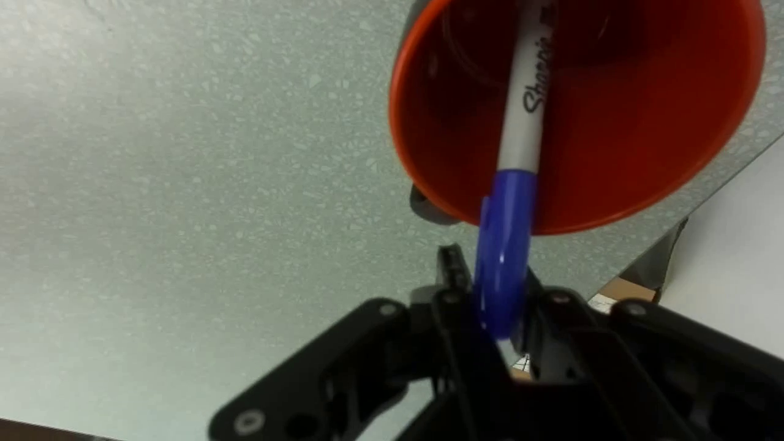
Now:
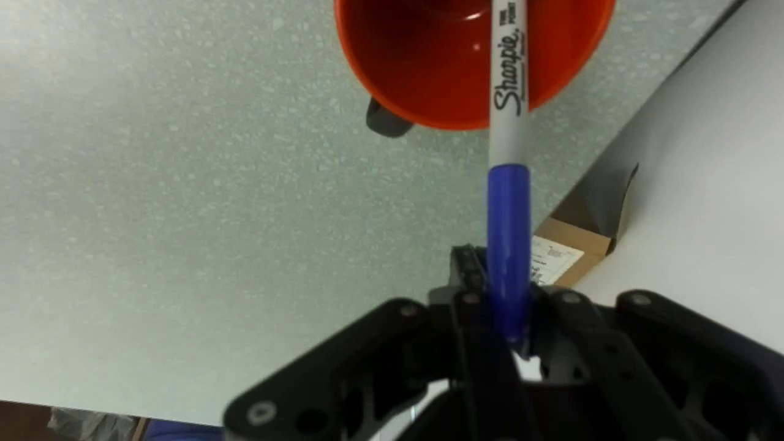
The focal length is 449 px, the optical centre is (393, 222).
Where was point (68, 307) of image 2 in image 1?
[80, 342]
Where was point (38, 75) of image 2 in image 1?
[56, 121]
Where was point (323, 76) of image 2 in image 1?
[361, 135]
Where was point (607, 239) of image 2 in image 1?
[652, 292]
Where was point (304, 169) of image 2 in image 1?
[333, 226]
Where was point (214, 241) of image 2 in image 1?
[232, 290]
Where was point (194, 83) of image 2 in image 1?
[220, 136]
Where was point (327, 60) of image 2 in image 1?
[367, 120]
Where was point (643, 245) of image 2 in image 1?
[693, 304]
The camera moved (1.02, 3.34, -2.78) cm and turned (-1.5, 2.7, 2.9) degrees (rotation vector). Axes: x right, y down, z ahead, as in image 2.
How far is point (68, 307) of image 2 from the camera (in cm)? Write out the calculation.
Same point in image 1: (80, 342)
Lens distortion: small
Corrected for the turn = (80, 342) rotated by (1.5, -2.7, -2.9) degrees = (56, 350)
Parallax in y = 350 − 307 = 43 px
Pixels from centre = 350 − 222 = 128 px
Depth = (focal length × move down − pixels from centre × move ahead) / parallax = (449 × 3.34 − 128 × (-2.78)) / 43 = (1499.66 − (-355.84)) / 43 = 1855.5 / 43 = 43.2 cm
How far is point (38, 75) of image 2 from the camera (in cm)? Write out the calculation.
Same point in image 1: (56, 121)
Lens distortion: small
Corrected for the turn = (56, 121) rotated by (1.5, -2.7, -2.9) degrees = (14, 123)
Parallax in y = 123 − 75 = 48 px
Pixels from centre = 123 − 222 = -99 px
Depth = (focal length × move down − pixels from centre × move ahead) / parallax = (449 × 3.34 − (-99) × (-2.78)) / 48 = (1499.66 − 275.22) / 48 = 1224.44 / 48 = 25.5 cm
